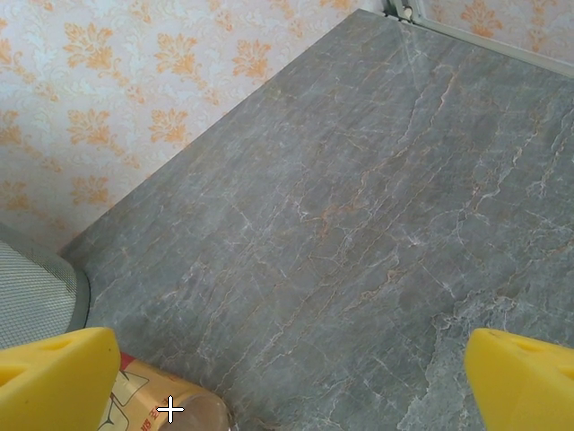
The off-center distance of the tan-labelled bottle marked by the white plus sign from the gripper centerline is 2.7 inches left.
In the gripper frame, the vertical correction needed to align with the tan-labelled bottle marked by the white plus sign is 4.6 inches down.
